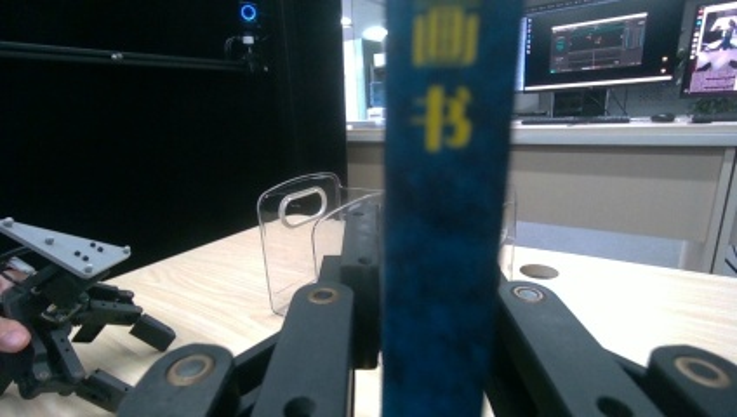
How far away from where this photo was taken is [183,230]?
1497mm

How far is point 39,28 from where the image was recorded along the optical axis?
1.077 m

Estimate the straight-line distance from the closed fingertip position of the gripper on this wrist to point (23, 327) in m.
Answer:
0.327

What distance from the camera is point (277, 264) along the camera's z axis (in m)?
0.432

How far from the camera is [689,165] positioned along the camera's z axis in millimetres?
1302

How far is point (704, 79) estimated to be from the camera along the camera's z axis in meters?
1.479

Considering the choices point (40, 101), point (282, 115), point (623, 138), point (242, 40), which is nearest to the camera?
point (40, 101)

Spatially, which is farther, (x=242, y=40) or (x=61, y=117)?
(x=242, y=40)

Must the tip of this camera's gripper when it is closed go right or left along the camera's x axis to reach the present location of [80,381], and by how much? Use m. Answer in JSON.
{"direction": "left", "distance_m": 0.231}

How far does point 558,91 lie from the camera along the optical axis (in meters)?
1.857

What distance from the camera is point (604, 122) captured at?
155.6 centimetres

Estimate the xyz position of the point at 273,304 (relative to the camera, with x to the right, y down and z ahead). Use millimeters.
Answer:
(-110, 113, 444)

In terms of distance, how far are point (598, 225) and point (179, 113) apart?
66.96 inches

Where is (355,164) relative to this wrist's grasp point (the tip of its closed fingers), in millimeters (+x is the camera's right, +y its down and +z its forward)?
(-76, -251, 1972)

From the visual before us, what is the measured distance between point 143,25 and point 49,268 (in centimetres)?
131.5

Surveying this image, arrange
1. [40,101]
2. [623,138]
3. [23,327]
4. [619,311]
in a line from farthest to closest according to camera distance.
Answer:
[623,138] → [40,101] → [619,311] → [23,327]

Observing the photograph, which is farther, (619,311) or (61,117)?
(61,117)

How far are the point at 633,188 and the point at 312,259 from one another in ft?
4.777

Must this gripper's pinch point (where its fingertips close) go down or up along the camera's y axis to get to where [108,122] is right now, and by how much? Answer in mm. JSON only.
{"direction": "up", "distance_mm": 290}

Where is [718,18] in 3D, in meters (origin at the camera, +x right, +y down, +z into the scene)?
(1.312, -0.713, 1.411)

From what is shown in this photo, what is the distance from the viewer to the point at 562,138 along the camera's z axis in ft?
4.952

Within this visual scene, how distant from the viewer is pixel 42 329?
11.62 inches

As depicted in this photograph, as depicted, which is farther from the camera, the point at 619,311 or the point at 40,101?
the point at 40,101

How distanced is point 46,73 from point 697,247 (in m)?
2.289

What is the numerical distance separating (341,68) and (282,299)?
4.685ft

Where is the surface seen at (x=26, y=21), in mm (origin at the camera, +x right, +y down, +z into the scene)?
(-956, -525, 1057)

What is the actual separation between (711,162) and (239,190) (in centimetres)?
178.1
